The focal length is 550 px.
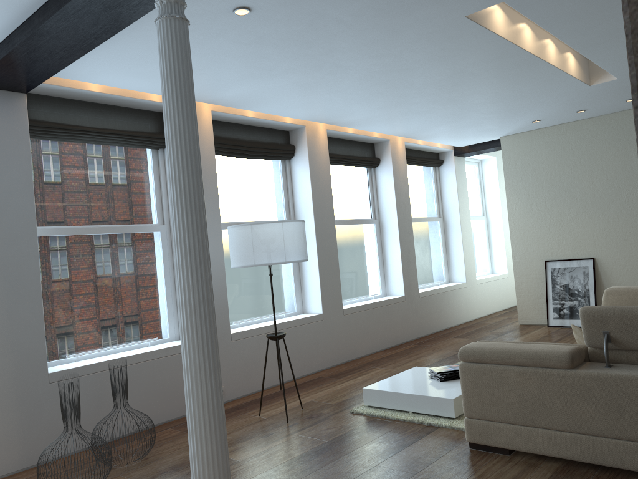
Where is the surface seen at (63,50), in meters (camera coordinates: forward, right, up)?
(3.62, -1.68, 1.23)

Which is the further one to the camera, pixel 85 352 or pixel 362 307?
pixel 362 307

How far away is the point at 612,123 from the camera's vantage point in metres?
7.74

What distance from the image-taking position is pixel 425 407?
4.51m

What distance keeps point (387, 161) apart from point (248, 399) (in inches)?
166

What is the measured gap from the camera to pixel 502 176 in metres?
11.2

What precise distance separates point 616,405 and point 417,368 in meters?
2.49

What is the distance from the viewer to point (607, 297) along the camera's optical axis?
640 centimetres

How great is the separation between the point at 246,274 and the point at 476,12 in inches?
145

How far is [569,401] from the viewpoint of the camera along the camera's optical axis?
10.8ft

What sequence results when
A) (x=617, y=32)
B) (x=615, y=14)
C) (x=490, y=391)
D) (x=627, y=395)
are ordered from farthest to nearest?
(x=617, y=32)
(x=615, y=14)
(x=490, y=391)
(x=627, y=395)

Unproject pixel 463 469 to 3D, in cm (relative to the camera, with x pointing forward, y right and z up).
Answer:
(344, 90, -143)

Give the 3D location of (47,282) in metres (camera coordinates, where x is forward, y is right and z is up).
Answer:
(4.72, -2.32, -0.36)

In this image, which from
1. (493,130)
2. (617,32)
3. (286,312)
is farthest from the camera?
(493,130)

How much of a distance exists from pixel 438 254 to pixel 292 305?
12.2ft

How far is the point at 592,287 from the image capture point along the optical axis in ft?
26.0

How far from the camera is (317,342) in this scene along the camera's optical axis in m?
6.67

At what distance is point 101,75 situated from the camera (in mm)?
4422

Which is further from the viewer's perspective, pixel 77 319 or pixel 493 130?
pixel 493 130

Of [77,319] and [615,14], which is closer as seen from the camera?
[615,14]

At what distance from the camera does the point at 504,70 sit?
208 inches

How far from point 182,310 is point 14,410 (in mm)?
2440

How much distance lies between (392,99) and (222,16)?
2.79 m
